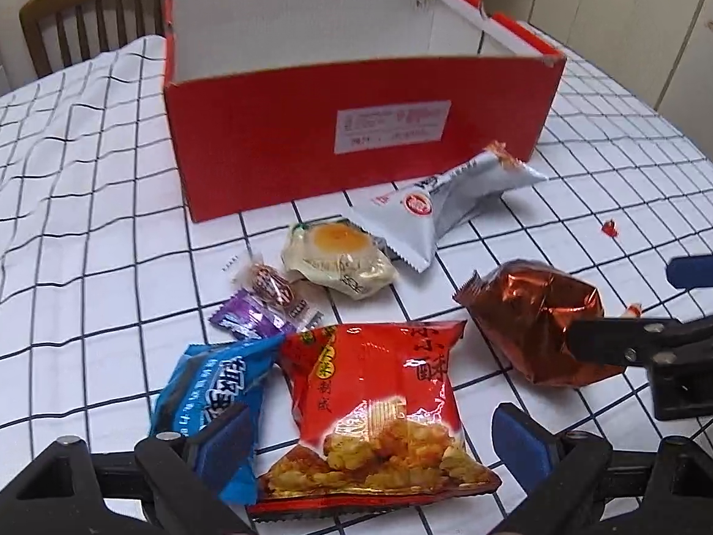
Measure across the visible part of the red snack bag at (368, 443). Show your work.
Real size ~ 7.7 cm
Opposite edges: (357, 324), (375, 508)
Size in the image = sqrt((375 - 357)**2 + (508 - 324)**2) = 185 px
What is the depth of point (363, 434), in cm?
16.3
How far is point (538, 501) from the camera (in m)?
0.071
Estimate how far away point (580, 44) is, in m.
1.990
